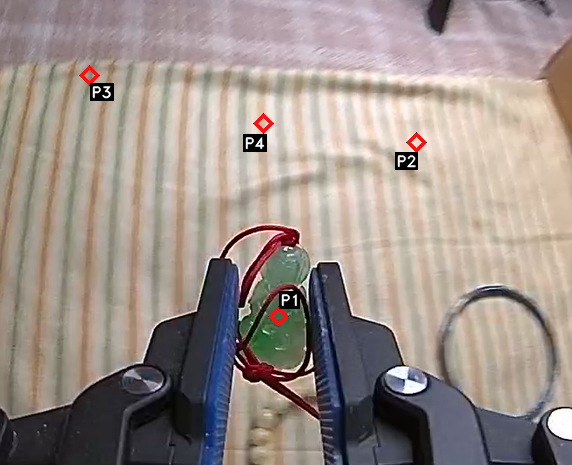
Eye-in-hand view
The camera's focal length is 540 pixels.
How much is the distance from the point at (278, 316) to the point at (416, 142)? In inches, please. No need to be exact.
7 inches
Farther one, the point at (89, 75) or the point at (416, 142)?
The point at (416, 142)
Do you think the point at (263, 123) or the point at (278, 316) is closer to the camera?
The point at (278, 316)
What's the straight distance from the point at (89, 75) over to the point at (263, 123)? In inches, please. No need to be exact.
3 inches
